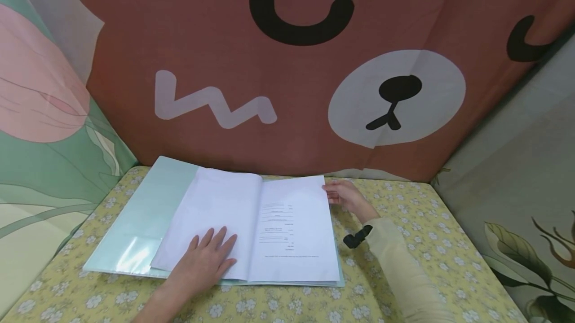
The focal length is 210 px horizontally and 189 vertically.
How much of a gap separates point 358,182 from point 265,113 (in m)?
0.408

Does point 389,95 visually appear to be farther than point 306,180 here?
No

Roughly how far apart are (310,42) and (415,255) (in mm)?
600

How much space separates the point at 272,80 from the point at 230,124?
0.159m

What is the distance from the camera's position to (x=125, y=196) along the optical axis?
1.967 ft

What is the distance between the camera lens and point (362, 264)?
0.501 m

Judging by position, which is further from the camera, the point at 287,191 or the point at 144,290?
the point at 287,191

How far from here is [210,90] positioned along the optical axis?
478 millimetres

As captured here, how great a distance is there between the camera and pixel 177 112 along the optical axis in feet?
1.686

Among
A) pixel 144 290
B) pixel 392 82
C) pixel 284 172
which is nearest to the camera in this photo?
pixel 144 290

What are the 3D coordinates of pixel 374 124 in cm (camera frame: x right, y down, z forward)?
(23.8, -11.0, 56.6)

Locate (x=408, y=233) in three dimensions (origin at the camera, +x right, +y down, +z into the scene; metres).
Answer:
(0.333, 0.215, 0.573)

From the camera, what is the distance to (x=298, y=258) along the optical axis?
46.9 centimetres

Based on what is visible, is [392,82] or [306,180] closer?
[392,82]

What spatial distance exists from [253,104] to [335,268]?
0.450 meters

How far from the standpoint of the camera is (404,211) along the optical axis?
0.634 m

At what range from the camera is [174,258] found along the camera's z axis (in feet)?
1.391

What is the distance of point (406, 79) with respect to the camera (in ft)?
1.613

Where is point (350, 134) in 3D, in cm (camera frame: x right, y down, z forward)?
(17.8, -8.3, 58.4)

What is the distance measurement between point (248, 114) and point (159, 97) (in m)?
0.205

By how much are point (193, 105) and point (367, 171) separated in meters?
0.555

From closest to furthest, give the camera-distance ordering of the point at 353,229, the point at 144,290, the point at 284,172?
the point at 144,290
the point at 353,229
the point at 284,172

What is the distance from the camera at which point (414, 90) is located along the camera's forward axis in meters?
0.515
